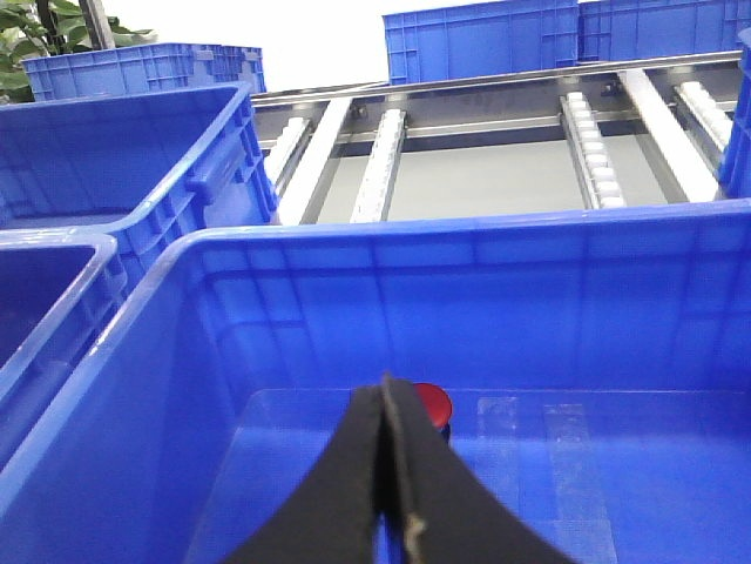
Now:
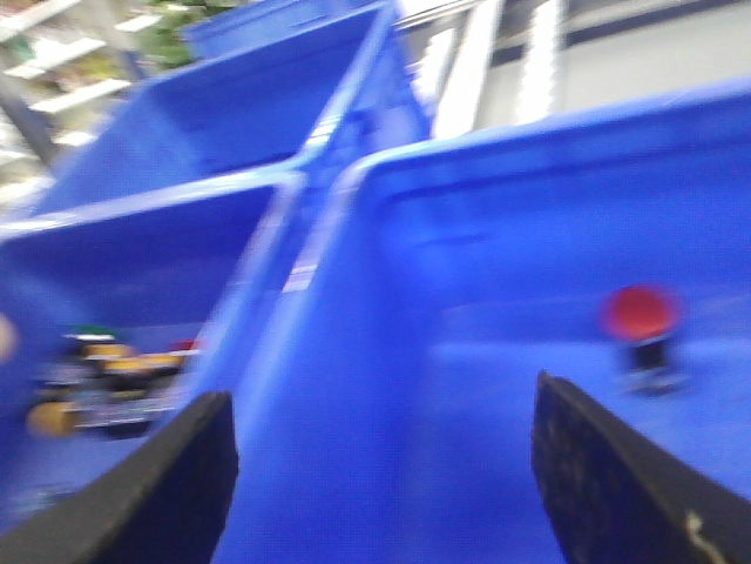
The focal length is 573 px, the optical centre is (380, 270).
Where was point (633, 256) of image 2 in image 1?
[429, 354]
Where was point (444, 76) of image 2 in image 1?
[292, 160]
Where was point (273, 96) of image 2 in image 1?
[112, 149]
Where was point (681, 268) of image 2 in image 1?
[468, 368]
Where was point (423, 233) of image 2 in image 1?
[242, 312]
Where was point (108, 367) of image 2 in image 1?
out of view
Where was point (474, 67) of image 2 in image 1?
[320, 157]
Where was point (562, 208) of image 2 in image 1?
[372, 305]
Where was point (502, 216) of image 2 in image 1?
[319, 306]
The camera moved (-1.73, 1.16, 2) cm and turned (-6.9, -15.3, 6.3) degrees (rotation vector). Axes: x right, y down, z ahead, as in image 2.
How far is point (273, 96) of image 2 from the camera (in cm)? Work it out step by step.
Match in image 1: (112, 149)
Lens distortion: small
With the camera's turn undone = (112, 149) rotated by (6.9, 15.3, -6.3) degrees = (262, 109)
Shift in y = 109 - 96 = 13 px
Pixels from centre = 109 - 270 = -161 px
Depth = (focal length * move down - pixels from centre * move ahead) / shift = (573 * 1.16 - (-161) * 2) / 13 = (664.68 - (-322)) / 13 = 986.68 / 13 = 75.9 cm
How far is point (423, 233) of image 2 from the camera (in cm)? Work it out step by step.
Match in image 1: (242, 312)
Lens distortion: small
With the camera's turn undone = (242, 312) rotated by (6.9, 15.3, -6.3) degrees = (399, 249)
Shift in x = 399 - 423 = -24 px
Pixels from centre = 399 - 380 = 19 px
Depth = (focal length * move right - pixels from centre * move ahead) / shift = (573 * (-1.73) - 19 * 2) / (-24) = (-991.29 - 38) / (-24) = -1029.29 / (-24) = 42.9 cm
